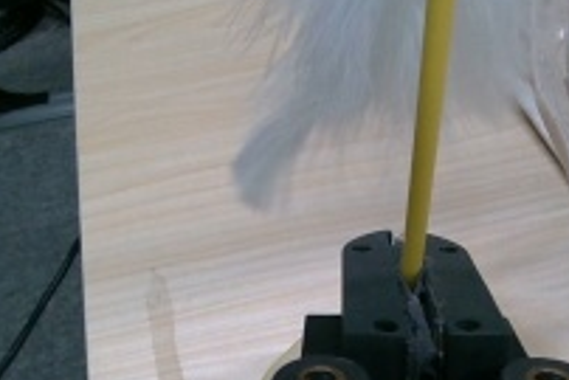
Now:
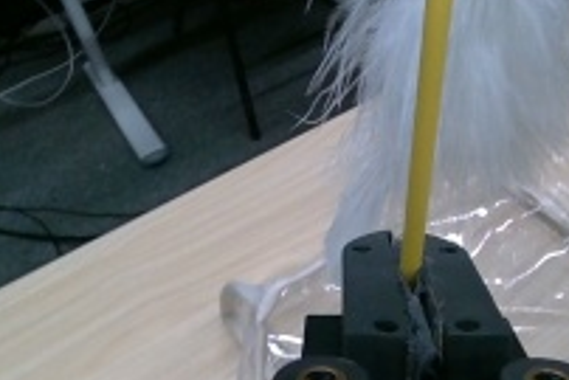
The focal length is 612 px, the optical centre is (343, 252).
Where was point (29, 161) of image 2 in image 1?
out of view
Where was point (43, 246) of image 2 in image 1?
hidden
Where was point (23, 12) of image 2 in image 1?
out of view
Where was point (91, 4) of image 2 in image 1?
out of view
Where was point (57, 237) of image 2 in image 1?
hidden
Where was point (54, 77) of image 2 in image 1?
out of view
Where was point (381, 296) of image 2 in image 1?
on the gripper
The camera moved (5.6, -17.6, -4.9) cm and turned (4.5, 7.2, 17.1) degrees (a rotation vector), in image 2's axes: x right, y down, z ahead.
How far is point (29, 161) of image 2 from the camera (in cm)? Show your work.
In image 1: out of view, so can't triangulate
Depth ≈ 156.3 cm
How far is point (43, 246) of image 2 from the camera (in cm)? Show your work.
In image 1: hidden, so can't triangulate
Depth ≈ 137.4 cm
